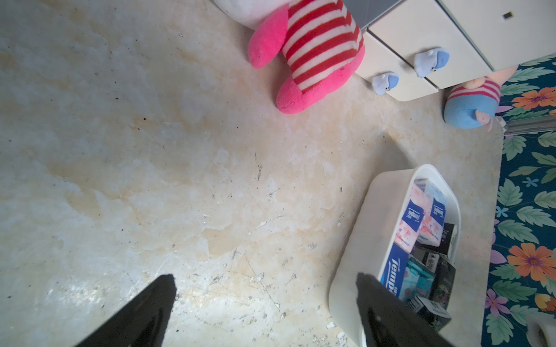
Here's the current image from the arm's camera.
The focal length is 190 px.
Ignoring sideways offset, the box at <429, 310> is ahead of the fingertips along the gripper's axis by 3 in.
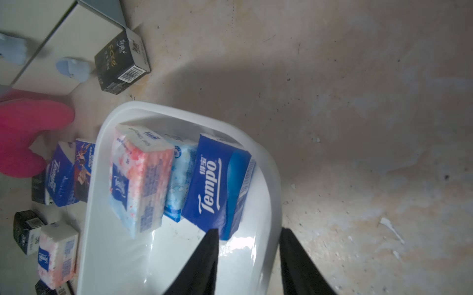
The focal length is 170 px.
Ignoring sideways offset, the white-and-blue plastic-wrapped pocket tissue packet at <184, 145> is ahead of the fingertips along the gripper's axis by 2 in.
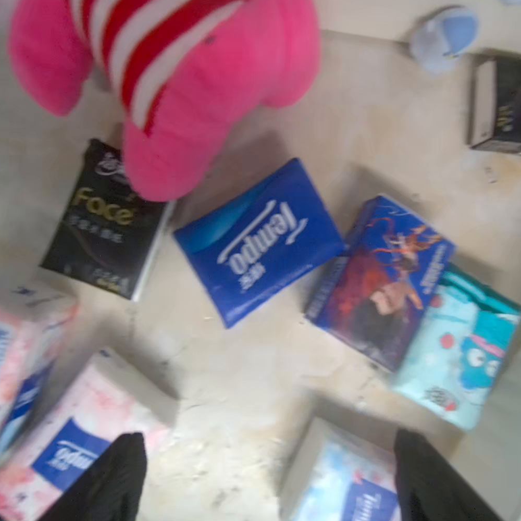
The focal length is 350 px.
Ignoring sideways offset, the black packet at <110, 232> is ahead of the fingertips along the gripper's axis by 4 in.
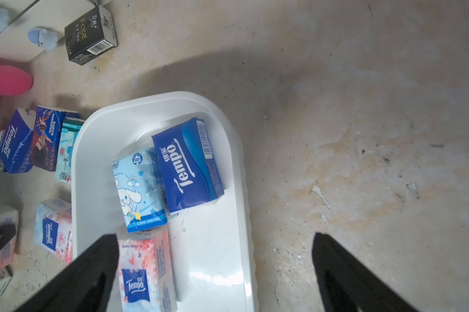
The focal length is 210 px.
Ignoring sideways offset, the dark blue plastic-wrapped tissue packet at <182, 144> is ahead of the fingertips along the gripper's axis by 4 in.
